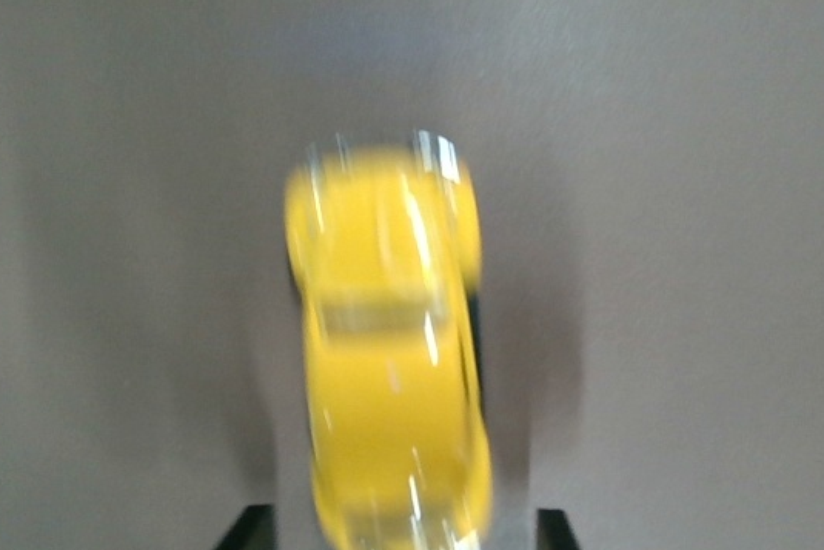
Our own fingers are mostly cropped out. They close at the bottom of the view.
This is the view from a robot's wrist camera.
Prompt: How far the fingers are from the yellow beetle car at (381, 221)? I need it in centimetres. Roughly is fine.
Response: Looks like 9 cm.

